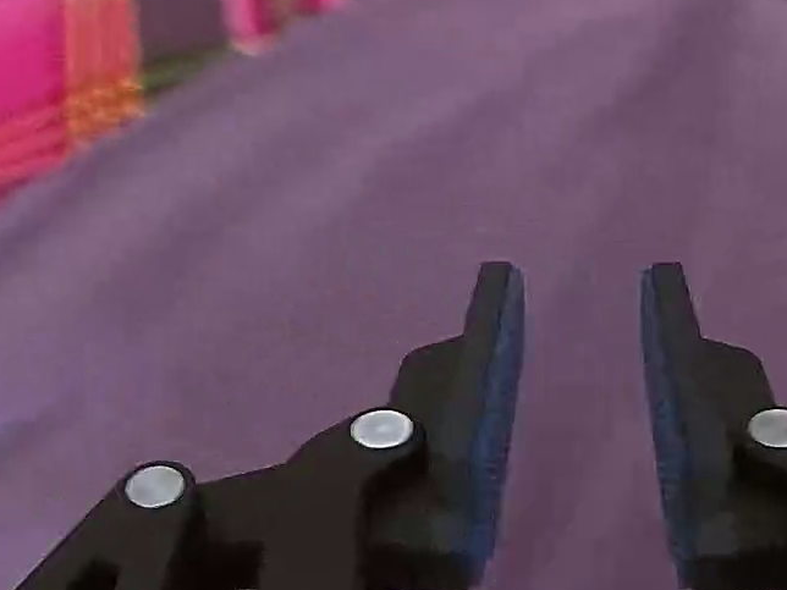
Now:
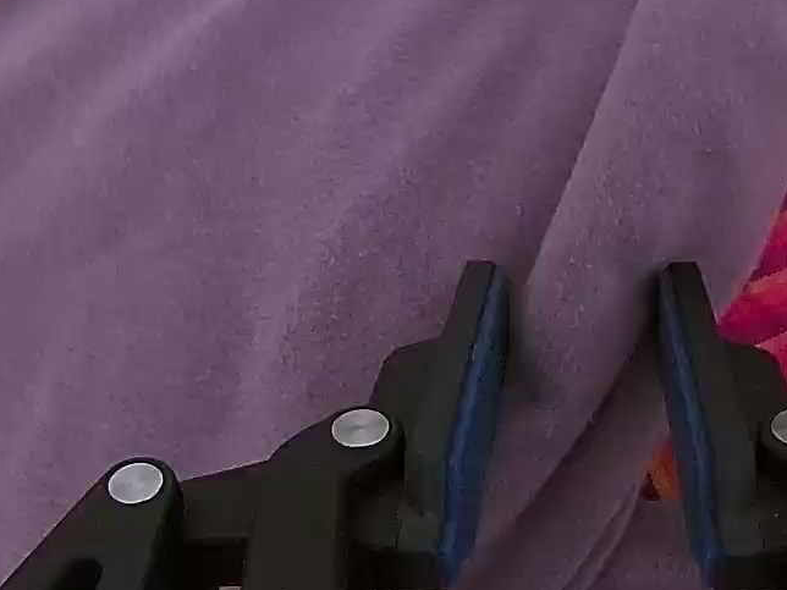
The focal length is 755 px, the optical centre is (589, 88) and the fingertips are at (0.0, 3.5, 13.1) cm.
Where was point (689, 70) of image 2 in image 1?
[738, 191]
